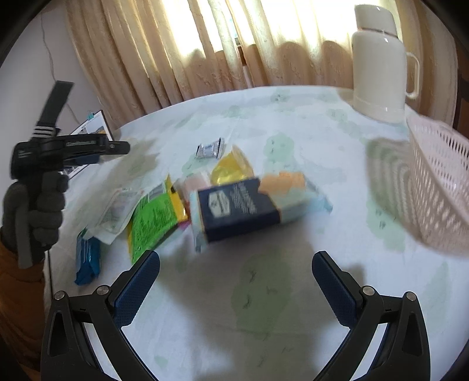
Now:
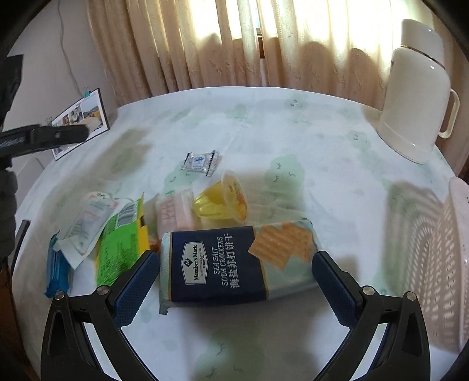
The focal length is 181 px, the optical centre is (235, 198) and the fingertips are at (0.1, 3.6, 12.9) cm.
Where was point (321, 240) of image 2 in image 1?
[315, 183]
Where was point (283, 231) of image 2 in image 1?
[281, 176]
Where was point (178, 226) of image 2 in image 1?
[202, 188]
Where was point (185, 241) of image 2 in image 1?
[209, 193]
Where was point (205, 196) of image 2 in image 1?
[219, 166]
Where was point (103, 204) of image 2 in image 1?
[131, 192]
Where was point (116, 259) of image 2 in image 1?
[152, 221]
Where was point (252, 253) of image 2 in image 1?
[260, 191]
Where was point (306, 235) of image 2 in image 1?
[298, 176]
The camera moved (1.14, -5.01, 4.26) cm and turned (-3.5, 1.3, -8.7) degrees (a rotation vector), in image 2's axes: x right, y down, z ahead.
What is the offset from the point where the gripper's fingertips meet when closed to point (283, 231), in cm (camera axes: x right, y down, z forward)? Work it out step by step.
In image 1: (281, 176)
Lens distortion: small
With the camera's turn undone = (281, 176) rotated by (3.5, -1.3, 8.7) degrees = (281, 172)
Shift in y = 172 - 231 = -59 px
Pixels from centre = 172 - 198 = -26 px
Depth = (focal length × move down - pixels from centre × move ahead) / shift = (181 × (-5.01) - (-26) × 4.26) / (-59) = (-906.81 - (-110.76)) / (-59) = -796.05 / (-59) = 13.5 cm
Right of the camera ≈ 3.8 cm
Down from the camera ≈ 2.6 cm
From the fingertips = (right, down, depth) - fingertips = (3.8, 2.6, 13.5) - (0.1, 3.6, 12.9) = (3.7, -1.0, 0.6) cm
Would closing now pinch that exact spot? maybe
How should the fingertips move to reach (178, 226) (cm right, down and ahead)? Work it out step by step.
In image 1: (202, 188)
Lens distortion: small
With the camera's turn undone = (202, 188) rotated by (3.5, -1.3, 8.7) degrees = (200, 172)
Shift in y = 172 - 226 = -54 px
Pixels from centre = 172 - 198 = -26 px
Depth = (focal length × move down - pixels from centre × move ahead) / shift = (181 × (-5.01) - (-26) × 4.26) / (-54) = (-906.81 - (-110.76)) / (-54) = -796.05 / (-54) = 14.7 cm
Right of the camera ≈ -4.8 cm
Down from the camera ≈ 2.4 cm
From the fingertips = (right, down, depth) - fingertips = (-4.8, 2.4, 14.7) - (0.1, 3.6, 12.9) = (-4.9, -1.2, 1.8) cm
Would closing now pinch that exact spot? no
